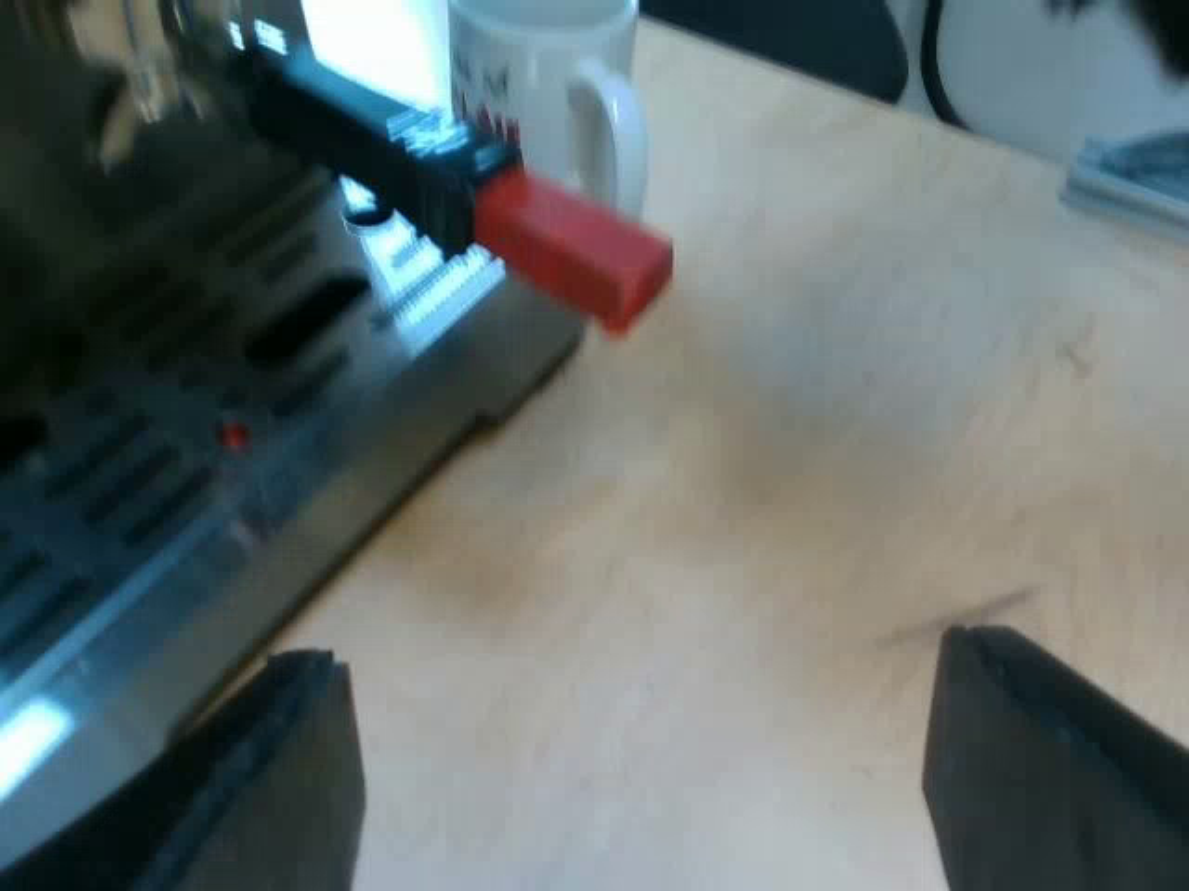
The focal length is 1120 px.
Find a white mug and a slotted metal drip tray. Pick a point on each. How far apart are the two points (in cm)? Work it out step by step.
White mug: pixel (539, 65), depth ≈ 46.0 cm
Slotted metal drip tray: pixel (242, 394), depth ≈ 36.1 cm
Difference across the image ≈ 16.6 cm
Depth difference = 46.0 - 36.1 = 9.9 cm
Straight-line distance = sqrt(difference across the image^2 + depth difference^2) = sqrt(16.6^2 + 9.9^2) = 19.3 cm
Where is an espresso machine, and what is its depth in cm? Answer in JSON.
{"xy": [257, 323], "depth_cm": 38.4}
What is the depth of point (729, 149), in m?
0.59
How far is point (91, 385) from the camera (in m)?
0.36
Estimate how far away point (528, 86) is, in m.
0.47
